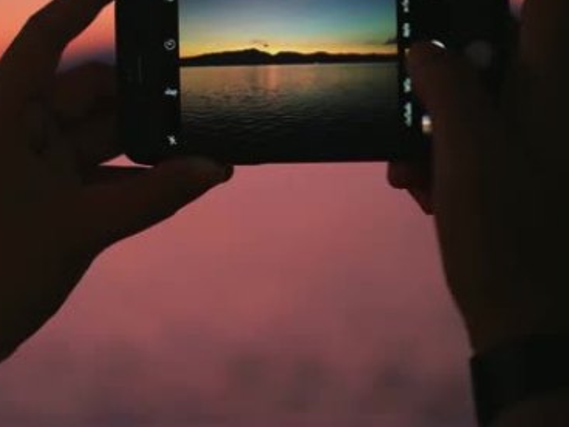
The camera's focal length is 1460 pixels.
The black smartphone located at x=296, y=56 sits 54.2 cm from the camera.
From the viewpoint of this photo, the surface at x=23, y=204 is 49.5 cm away.
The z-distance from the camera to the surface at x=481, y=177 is 43.3 cm.
